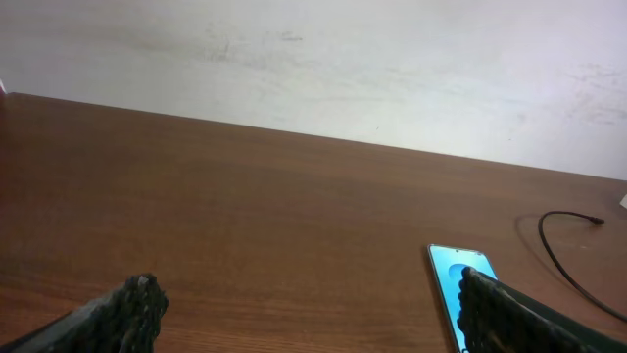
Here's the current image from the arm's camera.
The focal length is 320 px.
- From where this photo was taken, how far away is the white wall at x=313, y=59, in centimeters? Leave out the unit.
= 54.7
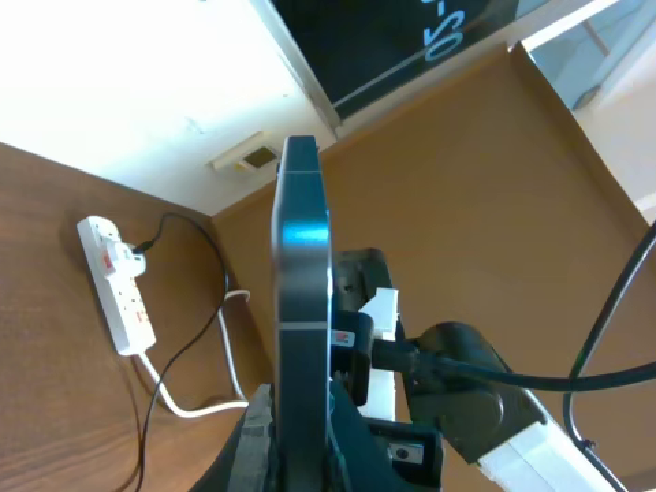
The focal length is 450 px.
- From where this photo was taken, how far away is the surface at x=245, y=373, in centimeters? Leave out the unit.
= 87.1
